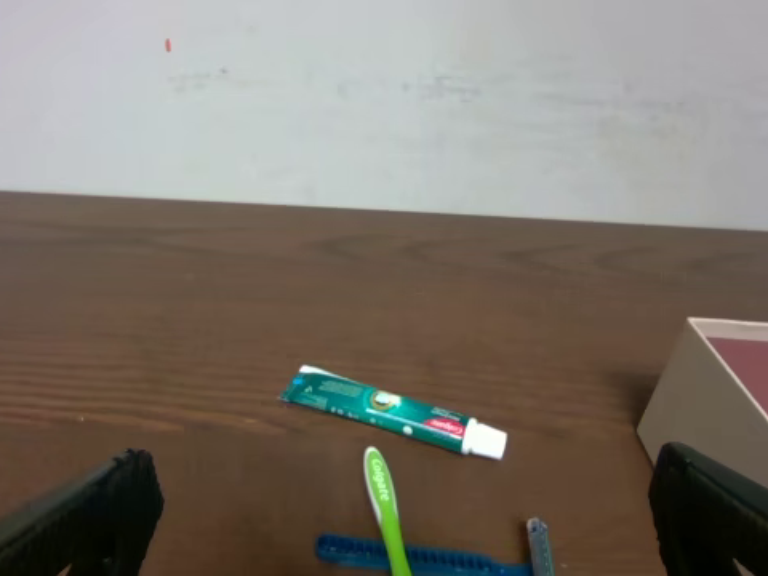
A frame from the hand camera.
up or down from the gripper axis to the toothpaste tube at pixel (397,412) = Down.
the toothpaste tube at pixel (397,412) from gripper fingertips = 0.22 m.
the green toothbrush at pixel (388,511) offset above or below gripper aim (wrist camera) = 0.14 m down.
